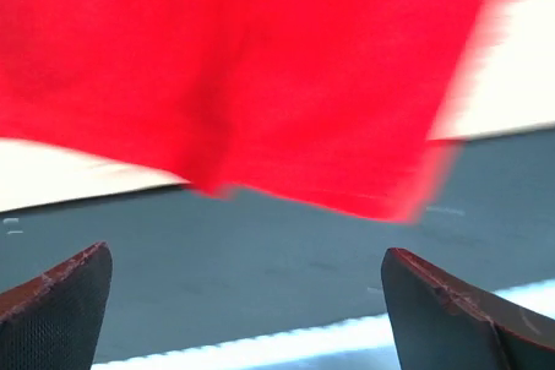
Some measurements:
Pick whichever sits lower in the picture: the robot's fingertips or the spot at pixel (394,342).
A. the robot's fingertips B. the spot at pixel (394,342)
B
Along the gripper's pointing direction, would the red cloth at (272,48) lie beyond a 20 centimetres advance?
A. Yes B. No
B
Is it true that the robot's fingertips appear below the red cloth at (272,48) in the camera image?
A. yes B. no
A
